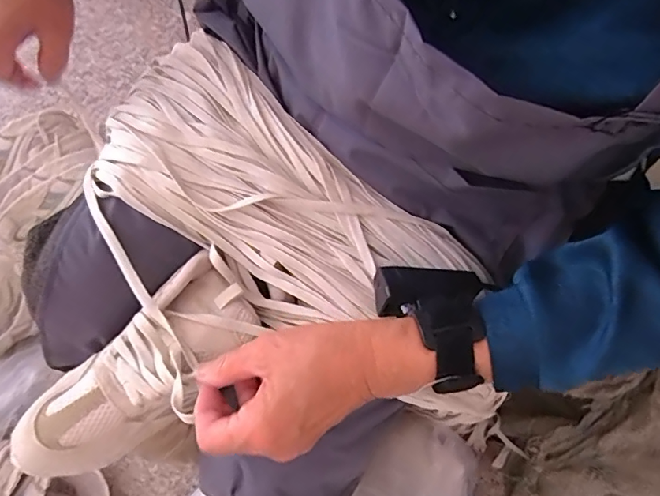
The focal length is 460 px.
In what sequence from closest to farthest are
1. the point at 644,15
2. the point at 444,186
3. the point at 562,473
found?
the point at 644,15, the point at 444,186, the point at 562,473

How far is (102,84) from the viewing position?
0.896 meters

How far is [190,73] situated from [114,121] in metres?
0.075

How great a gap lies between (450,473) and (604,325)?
0.359 m

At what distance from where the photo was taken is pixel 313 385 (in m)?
0.268

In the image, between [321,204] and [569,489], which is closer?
[321,204]

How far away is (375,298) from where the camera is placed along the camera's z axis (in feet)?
1.126

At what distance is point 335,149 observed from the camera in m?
0.366

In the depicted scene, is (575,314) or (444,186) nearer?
(575,314)

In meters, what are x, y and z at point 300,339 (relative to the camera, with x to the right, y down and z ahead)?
(-0.018, 0.055, 0.281)

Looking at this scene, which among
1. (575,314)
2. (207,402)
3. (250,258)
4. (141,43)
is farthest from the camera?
(141,43)

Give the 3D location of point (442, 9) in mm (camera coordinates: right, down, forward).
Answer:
(60, -126, 247)

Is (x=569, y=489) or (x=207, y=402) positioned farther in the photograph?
(x=569, y=489)

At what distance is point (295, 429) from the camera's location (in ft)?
0.878

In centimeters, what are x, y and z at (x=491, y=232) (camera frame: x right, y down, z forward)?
(13.0, -1.2, 37.6)

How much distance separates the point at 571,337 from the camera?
0.264 m

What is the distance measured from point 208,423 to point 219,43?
12.07 inches

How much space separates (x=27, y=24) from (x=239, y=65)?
0.164 meters

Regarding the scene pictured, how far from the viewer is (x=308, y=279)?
364mm

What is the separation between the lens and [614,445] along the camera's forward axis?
55.2cm

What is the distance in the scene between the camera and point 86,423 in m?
0.326

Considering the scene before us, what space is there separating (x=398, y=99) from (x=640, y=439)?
1.681 ft

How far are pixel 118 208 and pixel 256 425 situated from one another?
0.690ft
